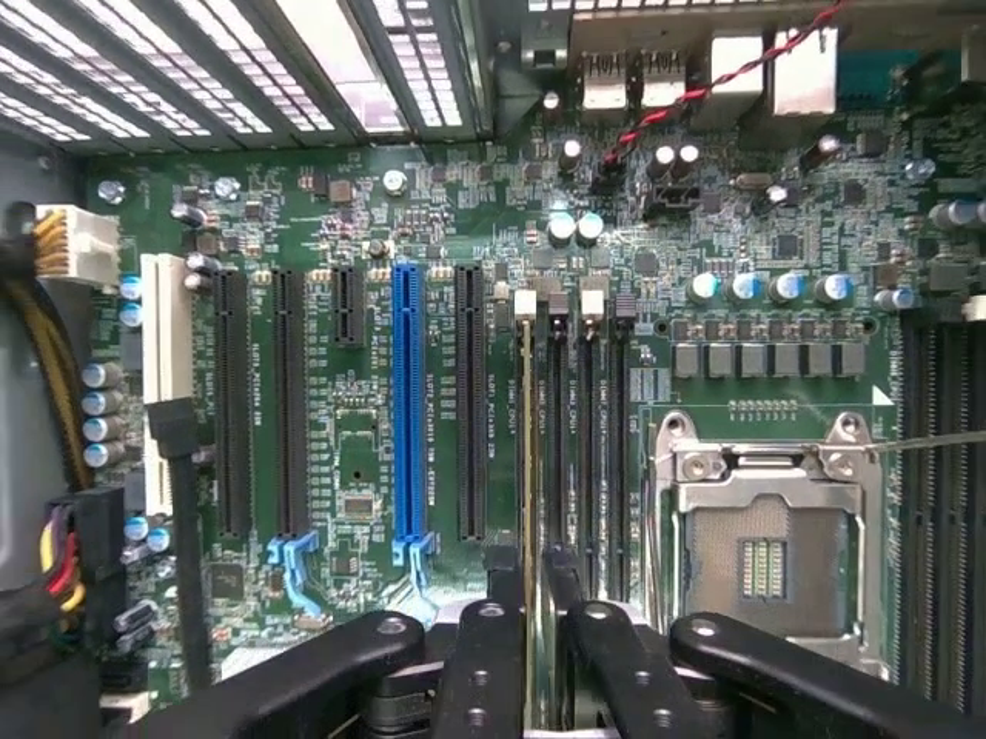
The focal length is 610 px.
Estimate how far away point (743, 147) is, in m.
0.193
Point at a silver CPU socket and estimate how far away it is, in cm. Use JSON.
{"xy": [764, 531], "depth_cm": 19.5}
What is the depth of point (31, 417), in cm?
19.6
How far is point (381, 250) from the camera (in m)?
0.200
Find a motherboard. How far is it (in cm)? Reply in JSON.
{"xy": [442, 353], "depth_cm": 20.3}
